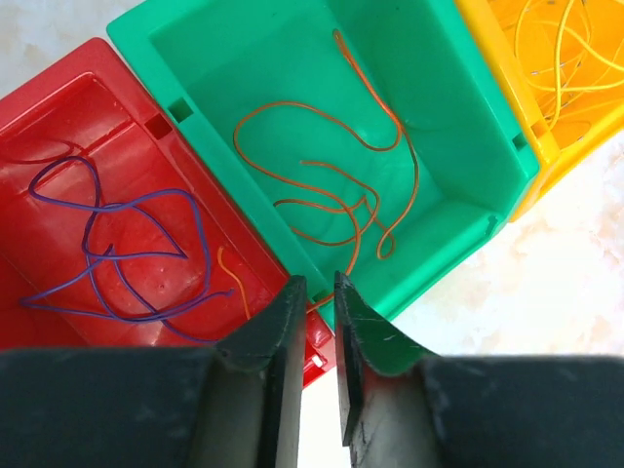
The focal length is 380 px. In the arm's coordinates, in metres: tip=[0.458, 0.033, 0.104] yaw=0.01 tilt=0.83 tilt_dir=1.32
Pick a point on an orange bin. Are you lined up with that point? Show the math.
Orange bin: pixel (525, 33)
Going straight down, the gripper lands at: (313, 279)
Offset right in the picture: about 0.155 m
Offset up in the picture: about 0.140 m
Picture right, in the arm's axes = (cos(yaw), sin(yaw)) = (cos(0.01), sin(0.01)) = (1.000, 0.010)
Picture up, in the arm's axes = (-sin(yaw), cos(yaw)) = (-0.010, 1.000)
Move = offset right * picture right + offset up * picture up = 0.155 * (1.000, 0.010) + 0.140 * (-0.010, 1.000) = (0.154, 0.142) m
Target = tip + move = (0.458, 0.033) + (0.154, 0.142) = (0.612, 0.175) m
Distance to move = sqrt(0.154^2 + 0.142^2) = 0.209 m
Lined up (within 0.02 m)? 0.209 >= 0.02, so no
